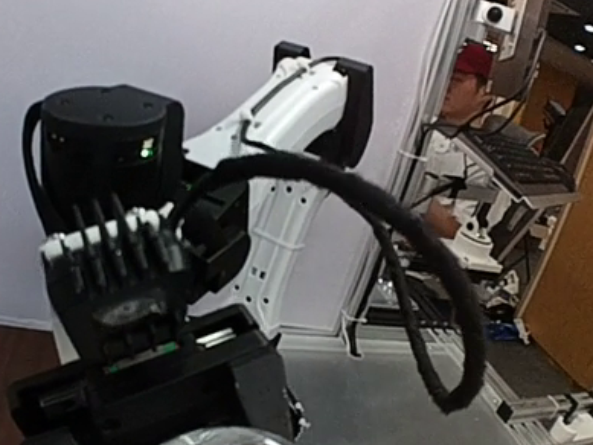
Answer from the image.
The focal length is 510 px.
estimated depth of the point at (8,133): 58.7 centimetres.
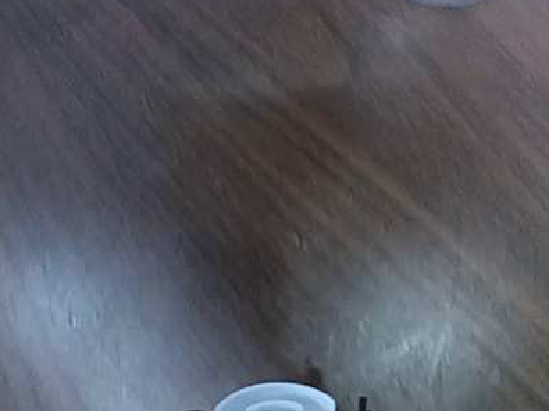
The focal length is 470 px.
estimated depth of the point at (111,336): 15.9 centimetres.
